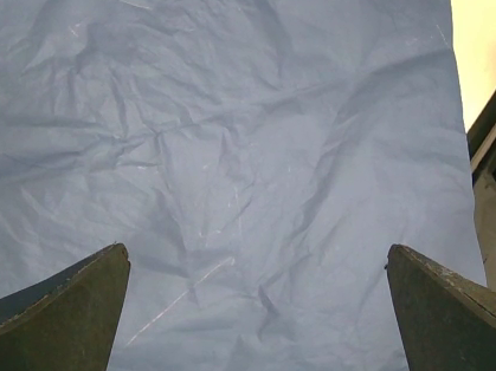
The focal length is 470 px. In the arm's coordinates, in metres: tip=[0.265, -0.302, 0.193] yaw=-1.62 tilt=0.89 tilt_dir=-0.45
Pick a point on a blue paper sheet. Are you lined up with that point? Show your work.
Blue paper sheet: at (216, 91)
Going straight down, the gripper lands at: (144, 207)
Offset right in the picture ≈ 0.050 m
Offset up in the picture ≈ 0.079 m
Picture right, in the arm's axes = (cos(yaw), sin(yaw)) = (cos(-1.62), sin(-1.62)) = (-0.049, -0.999)
Picture up, in the arm's axes = (-sin(yaw), cos(yaw)) = (0.999, -0.049)
Move = offset right × picture right + offset up × picture up = 0.050 × (-0.049, -0.999) + 0.079 × (0.999, -0.049) = (0.076, -0.054) m
New position = tip + move = (0.265, -0.302) + (0.076, -0.054) = (0.341, -0.356) m
Length of the move = √(0.076² + (-0.054)²) = 0.093 m
Lined up (within 0.02 m)? 0.093 ≥ 0.02, so no
